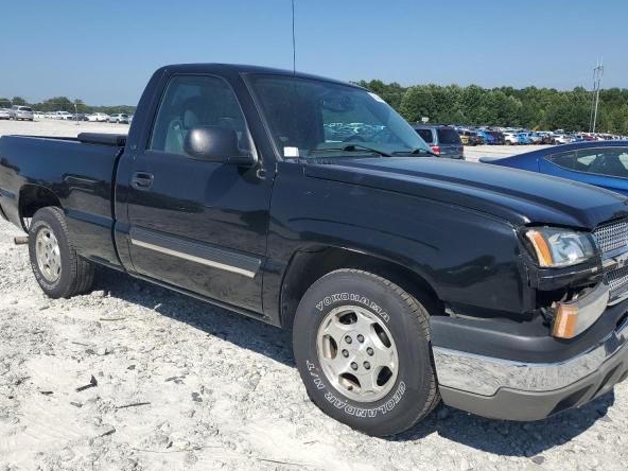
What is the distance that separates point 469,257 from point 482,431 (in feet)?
3.99

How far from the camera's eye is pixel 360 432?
9.75 ft

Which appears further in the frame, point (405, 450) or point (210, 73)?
point (210, 73)

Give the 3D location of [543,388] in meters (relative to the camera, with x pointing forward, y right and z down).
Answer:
(2.40, 0.98, 0.65)

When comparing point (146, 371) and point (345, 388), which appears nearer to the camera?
point (345, 388)

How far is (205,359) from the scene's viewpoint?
387 cm

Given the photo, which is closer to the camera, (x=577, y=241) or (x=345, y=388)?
(x=577, y=241)

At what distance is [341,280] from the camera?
289cm

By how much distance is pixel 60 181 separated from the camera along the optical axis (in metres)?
4.57

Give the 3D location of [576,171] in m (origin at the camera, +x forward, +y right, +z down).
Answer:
(6.96, 3.23, -0.79)

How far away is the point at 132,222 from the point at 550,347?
2801 millimetres

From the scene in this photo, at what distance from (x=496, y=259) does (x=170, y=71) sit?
2.69 meters

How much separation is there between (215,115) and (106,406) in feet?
6.15

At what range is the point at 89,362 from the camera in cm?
375

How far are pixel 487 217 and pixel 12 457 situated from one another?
245 centimetres

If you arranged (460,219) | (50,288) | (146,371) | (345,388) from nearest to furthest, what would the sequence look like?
(460,219), (345,388), (146,371), (50,288)

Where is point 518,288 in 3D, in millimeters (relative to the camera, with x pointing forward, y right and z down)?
(2357, 852, 219)

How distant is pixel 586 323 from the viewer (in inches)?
96.6

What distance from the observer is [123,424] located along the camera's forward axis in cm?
301

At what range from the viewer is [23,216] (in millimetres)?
5207

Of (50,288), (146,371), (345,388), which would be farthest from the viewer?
(50,288)

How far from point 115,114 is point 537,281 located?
275ft

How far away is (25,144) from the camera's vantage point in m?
4.95
